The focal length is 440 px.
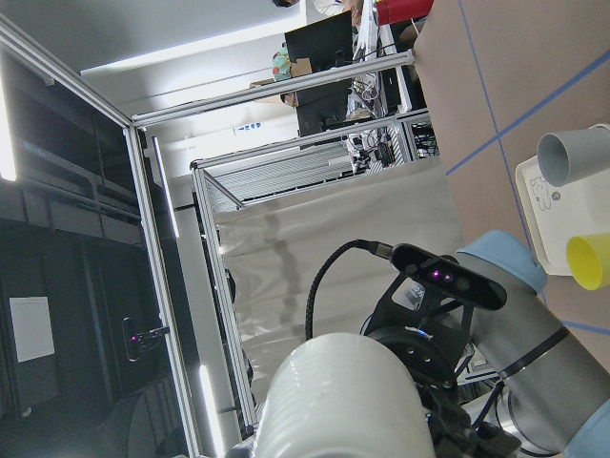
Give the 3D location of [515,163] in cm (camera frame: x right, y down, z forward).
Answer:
(42.9, -13.1, 90.5)

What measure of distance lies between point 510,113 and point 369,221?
42.12 inches

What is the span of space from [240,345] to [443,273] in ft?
5.538

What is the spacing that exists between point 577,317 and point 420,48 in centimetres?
86.5

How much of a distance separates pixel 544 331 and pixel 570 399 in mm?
53

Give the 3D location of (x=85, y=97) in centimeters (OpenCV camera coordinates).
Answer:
(-56.8, -33.4, 113.3)

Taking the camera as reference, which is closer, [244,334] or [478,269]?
[478,269]

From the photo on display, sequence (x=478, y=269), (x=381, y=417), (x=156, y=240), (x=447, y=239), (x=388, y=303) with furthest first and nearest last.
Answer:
(x=447, y=239) → (x=156, y=240) → (x=478, y=269) → (x=388, y=303) → (x=381, y=417)

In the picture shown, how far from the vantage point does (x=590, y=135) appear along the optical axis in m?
0.596

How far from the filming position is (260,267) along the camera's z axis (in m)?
1.938

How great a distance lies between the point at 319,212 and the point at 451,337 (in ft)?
5.285

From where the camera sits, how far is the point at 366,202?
1923 millimetres

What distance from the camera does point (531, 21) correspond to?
0.732 m

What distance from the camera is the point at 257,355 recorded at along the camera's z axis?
191.0 cm

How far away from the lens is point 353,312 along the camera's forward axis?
1896 mm

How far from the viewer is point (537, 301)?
0.379 m

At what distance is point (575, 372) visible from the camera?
345 mm

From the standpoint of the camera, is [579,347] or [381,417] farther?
[579,347]

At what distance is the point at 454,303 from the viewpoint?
0.336 m

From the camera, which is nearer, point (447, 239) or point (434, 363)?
point (434, 363)

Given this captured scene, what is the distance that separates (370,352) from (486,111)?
3.065 ft

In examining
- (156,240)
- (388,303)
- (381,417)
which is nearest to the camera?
(381,417)

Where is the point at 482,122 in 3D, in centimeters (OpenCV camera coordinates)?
(40.3, -24.0, 100.6)
